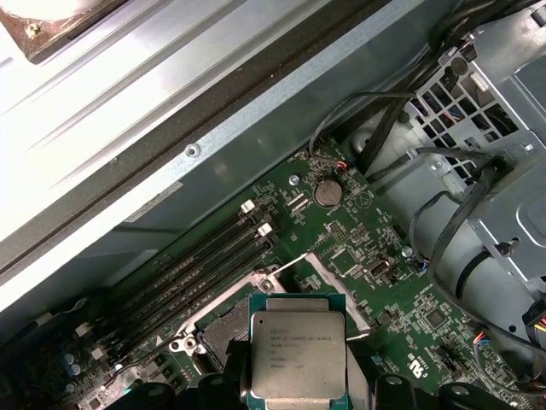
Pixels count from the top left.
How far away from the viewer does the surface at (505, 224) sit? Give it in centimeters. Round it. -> 17 cm
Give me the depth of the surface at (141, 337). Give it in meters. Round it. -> 0.25 m
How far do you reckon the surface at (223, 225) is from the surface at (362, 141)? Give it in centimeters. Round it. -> 13 cm
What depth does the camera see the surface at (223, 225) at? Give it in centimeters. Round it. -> 25 cm
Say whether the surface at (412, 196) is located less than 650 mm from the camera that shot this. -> Yes
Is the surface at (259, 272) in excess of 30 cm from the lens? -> No
